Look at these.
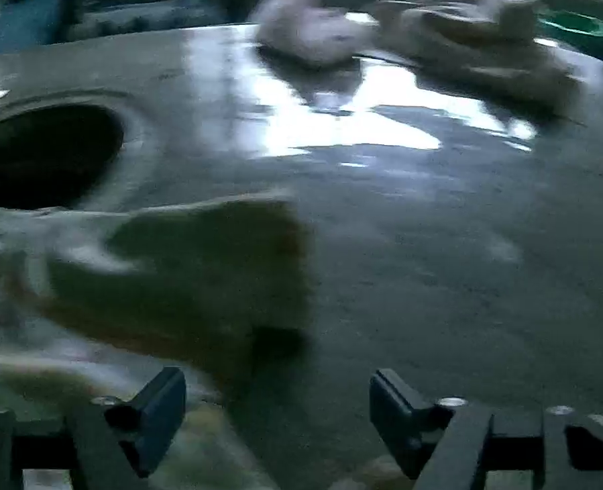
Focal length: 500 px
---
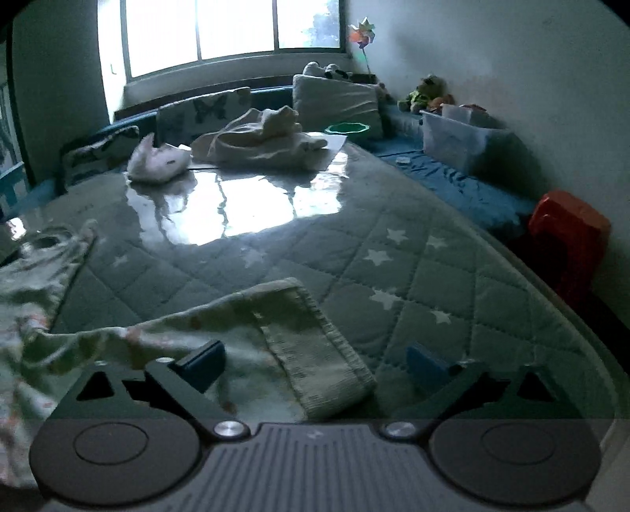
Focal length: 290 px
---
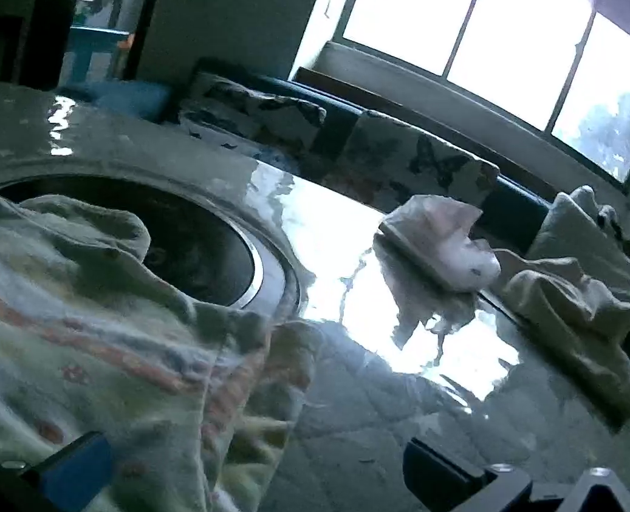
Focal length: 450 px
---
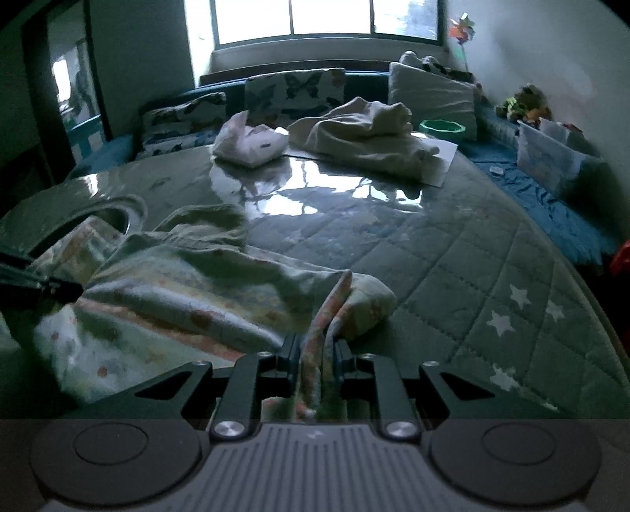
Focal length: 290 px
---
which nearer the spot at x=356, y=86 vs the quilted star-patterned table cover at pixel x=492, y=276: quilted star-patterned table cover at pixel x=492, y=276
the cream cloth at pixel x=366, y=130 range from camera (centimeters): 39.4
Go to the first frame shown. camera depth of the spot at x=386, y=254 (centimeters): 27.1
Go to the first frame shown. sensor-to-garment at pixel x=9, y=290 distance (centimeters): 24.2
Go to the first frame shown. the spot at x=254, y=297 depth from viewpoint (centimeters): 22.6
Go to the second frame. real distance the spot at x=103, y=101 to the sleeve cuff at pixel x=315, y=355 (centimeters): 219.5
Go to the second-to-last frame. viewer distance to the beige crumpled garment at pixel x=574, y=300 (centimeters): 44.9
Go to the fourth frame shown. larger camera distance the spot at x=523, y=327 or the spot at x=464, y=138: spot at x=464, y=138
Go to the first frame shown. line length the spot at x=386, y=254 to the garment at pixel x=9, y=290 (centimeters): 21.1
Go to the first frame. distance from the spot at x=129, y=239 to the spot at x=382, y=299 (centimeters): 13.5
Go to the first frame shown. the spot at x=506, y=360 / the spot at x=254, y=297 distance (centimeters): 12.2
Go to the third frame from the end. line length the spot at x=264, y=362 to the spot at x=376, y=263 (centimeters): 11.9
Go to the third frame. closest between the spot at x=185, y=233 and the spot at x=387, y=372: spot at x=387, y=372
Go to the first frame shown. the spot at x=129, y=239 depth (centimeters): 25.4
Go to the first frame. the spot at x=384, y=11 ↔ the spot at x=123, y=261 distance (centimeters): 44.0
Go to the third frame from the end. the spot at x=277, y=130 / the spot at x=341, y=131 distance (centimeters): 129.1
